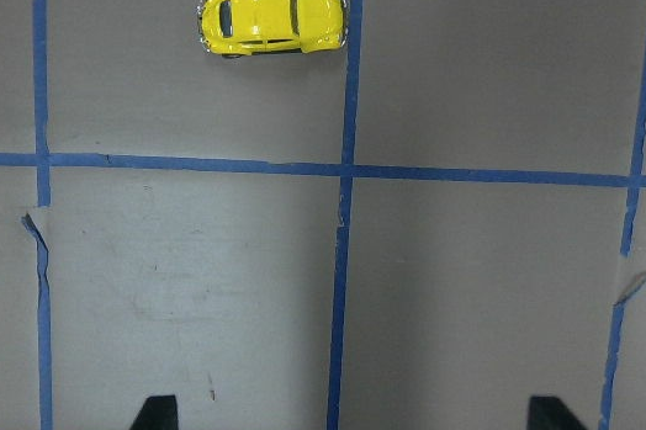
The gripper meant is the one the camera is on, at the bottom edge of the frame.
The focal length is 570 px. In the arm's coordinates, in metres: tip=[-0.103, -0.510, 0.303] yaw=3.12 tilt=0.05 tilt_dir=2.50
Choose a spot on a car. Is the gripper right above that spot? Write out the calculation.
Car: pixel (239, 21)
Where the gripper would land: (303, 224)
Offset right in the image ≈ -0.046 m
Offset up in the image ≈ 0.156 m
Image right, in the arm's axes = (cos(yaw), sin(yaw)) = (cos(3.12), sin(3.12)) = (-1.000, 0.022)
Image up, in the arm's axes = (-sin(yaw), cos(yaw)) = (-0.022, -1.000)
Move = offset right × image right + offset up × image up = -0.046 × (-1.000, 0.022) + 0.156 × (-0.022, -1.000) = (0.043, -0.157) m
Target = tip + move = (-0.103, -0.510) + (0.043, -0.157) = (-0.060, -0.667) m
Length of the move = √(0.043² + (-0.157)²) = 0.163 m
Lined up (within 0.02 m)? 0.163 ≥ 0.02, so no
